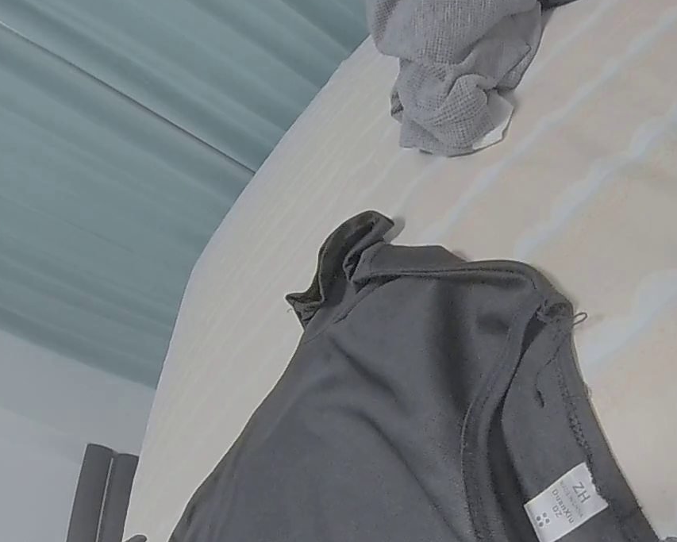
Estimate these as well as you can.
Say whether the point at (287, 420) sits closer to the lens than the point at (560, 143) does. Reply YES or NO.
NO

Measured from the camera, is the point at (309, 505) farther than the point at (366, 90)? Reply YES or NO.
NO

How far back from the lens is the point at (409, 453), in centimetres? Leave out the unit.
19.3

Find the real distance, not the image one, between the point at (425, 451) and the point at (665, 5). Measure in centimetres. Leave out the unit.
32.9

